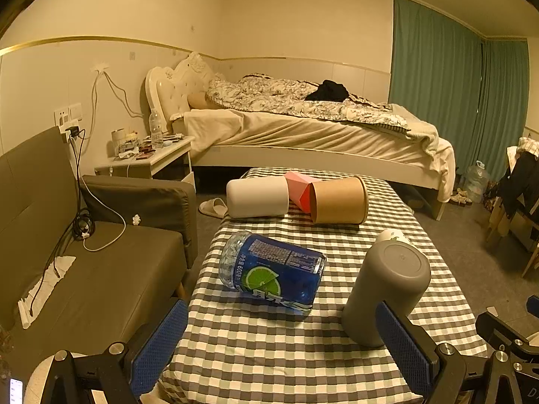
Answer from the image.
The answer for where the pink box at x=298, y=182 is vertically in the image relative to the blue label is up.
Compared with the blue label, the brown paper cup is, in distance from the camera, farther.
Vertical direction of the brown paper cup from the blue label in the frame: up
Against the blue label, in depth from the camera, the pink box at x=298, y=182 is farther.
